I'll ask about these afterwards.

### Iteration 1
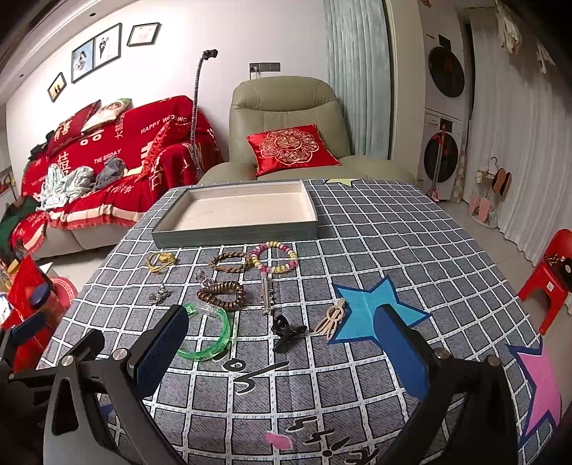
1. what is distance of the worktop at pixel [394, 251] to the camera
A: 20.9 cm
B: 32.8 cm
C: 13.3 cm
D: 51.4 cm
B
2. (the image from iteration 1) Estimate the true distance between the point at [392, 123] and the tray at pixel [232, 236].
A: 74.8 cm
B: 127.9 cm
B
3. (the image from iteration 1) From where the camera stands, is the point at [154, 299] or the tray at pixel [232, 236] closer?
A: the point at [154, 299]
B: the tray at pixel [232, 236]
A

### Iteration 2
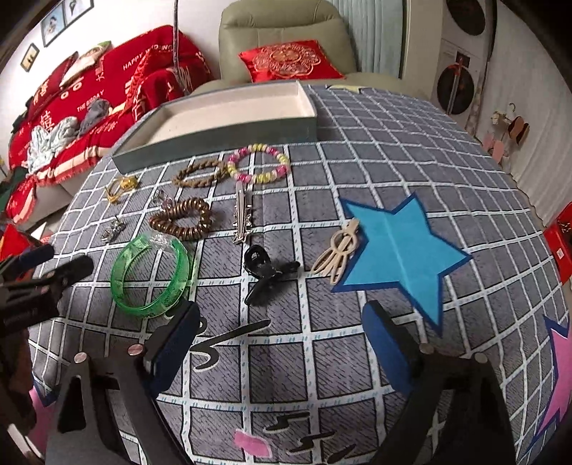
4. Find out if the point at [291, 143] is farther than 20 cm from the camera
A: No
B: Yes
B
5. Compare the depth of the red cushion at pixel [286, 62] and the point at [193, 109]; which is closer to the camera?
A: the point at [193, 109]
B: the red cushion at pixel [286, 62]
A
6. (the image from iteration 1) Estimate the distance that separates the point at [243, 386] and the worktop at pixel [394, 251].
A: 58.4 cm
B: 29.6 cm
B
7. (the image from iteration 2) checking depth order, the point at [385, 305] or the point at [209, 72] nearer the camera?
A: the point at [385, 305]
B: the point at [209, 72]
A
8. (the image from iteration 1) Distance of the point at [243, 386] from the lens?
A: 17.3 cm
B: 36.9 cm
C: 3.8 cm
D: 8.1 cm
A
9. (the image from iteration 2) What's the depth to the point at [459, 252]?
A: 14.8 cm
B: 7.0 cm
A
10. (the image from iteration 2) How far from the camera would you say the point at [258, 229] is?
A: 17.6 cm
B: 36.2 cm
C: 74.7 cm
A
